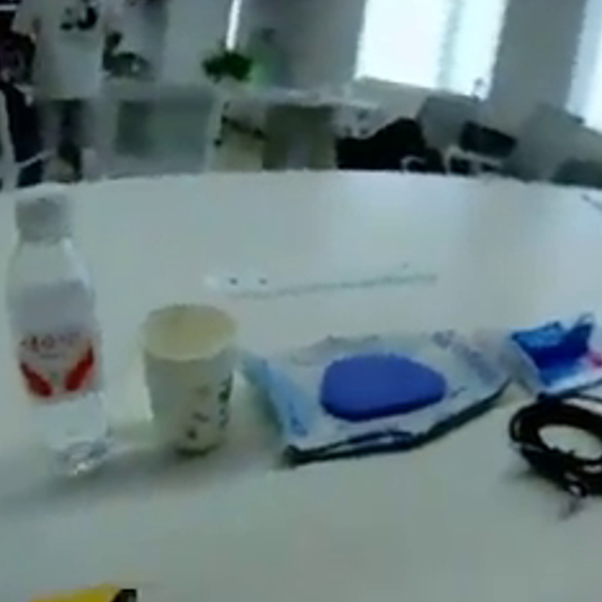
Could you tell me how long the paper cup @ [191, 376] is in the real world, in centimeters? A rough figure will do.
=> approximately 10 cm
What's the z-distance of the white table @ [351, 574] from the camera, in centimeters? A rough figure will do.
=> approximately 28 cm
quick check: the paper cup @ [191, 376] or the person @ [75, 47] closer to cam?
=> the paper cup
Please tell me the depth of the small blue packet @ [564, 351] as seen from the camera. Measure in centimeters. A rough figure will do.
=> approximately 53 cm
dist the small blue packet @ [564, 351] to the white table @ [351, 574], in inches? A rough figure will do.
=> approximately 13 in
